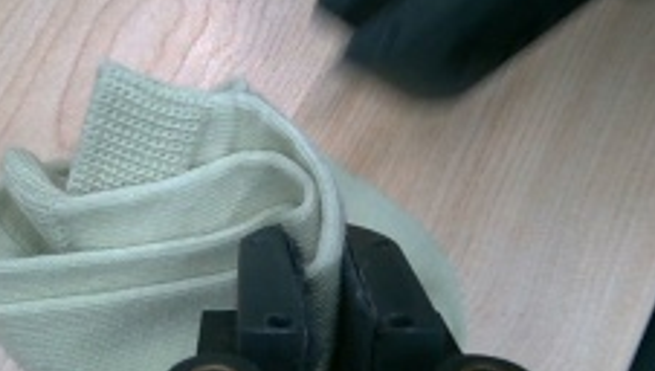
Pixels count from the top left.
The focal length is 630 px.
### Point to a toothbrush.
I can't spot any toothbrush.

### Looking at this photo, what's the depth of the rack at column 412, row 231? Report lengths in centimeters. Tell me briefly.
No rack in view, so I can't say.

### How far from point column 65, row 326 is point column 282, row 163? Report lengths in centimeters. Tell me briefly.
Point column 282, row 163 and point column 65, row 326 are 3.9 cm apart.

